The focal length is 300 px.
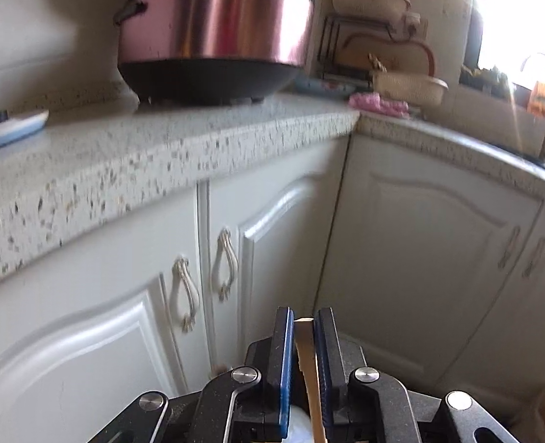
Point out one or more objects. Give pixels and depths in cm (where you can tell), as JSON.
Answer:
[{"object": "pink rice cooker", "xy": [213, 38], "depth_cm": 34.3}, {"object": "speckled counter", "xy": [134, 161], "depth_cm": 19.5}, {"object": "pale wooden utensil handle", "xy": [318, 435]}]

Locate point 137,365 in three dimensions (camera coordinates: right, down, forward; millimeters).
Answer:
(-152, 152, 281)

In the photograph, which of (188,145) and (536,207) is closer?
(188,145)

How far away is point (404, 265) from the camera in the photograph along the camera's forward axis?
0.675 metres

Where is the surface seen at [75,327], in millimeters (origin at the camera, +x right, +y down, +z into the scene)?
(-170, 84, 206)

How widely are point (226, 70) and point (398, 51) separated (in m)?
0.908

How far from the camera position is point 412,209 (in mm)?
618

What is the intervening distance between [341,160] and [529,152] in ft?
2.532

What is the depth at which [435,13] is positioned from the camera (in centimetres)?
80.8

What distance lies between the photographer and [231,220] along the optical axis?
365 mm

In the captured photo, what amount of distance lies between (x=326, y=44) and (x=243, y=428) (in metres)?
1.147

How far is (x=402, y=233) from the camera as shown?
0.651 meters

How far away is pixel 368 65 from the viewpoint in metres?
0.866

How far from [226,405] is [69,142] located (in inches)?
10.70

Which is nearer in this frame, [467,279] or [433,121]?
[467,279]

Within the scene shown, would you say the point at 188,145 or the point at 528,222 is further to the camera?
the point at 528,222

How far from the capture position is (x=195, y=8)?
319 mm

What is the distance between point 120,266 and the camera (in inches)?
9.20
